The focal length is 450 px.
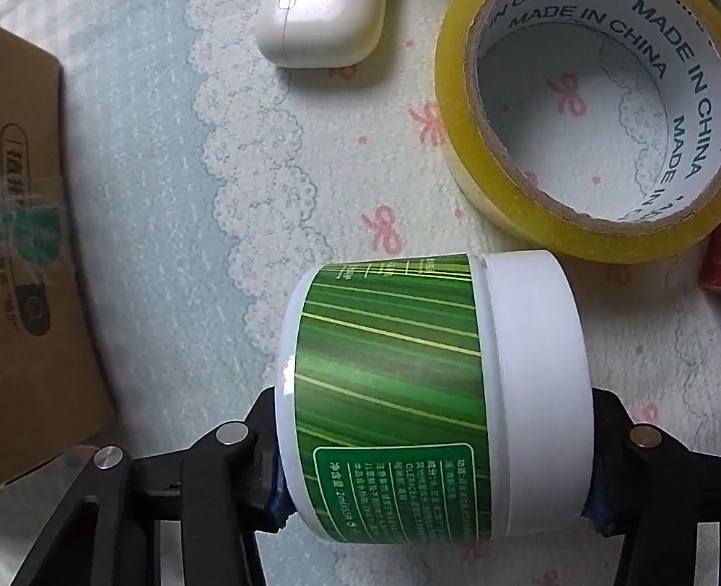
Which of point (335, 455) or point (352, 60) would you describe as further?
point (352, 60)

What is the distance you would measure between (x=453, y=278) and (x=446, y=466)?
0.124ft

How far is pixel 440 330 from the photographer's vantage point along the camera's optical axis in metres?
0.082

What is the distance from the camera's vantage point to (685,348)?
129mm

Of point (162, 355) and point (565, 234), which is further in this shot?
point (162, 355)

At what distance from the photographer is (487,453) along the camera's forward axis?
75mm

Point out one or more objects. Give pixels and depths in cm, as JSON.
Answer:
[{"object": "green jar", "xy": [433, 395], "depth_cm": 7.7}]

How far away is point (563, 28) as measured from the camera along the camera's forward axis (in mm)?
125

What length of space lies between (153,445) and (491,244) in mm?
158

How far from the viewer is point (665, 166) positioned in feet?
0.404

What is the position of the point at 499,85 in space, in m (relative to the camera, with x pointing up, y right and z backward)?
(0.070, 0.045, -0.132)

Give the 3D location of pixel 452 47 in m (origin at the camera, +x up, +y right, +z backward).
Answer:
(0.062, 0.022, -0.099)

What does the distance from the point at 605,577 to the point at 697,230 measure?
0.154 metres

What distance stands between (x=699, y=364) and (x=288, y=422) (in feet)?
0.472

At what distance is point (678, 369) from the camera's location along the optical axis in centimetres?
13.0

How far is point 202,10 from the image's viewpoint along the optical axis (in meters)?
0.145

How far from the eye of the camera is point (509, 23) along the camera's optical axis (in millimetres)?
120

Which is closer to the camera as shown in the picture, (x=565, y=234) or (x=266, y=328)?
(x=565, y=234)
